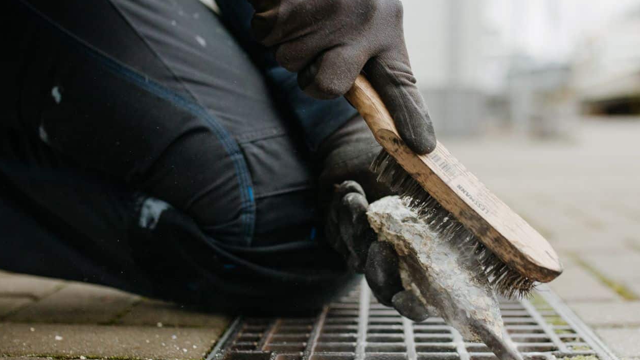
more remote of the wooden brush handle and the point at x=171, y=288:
the point at x=171, y=288
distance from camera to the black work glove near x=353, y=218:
76.6 cm
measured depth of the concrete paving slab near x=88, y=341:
78.5 cm
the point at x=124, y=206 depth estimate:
83.1 cm
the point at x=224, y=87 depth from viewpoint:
82.9 cm
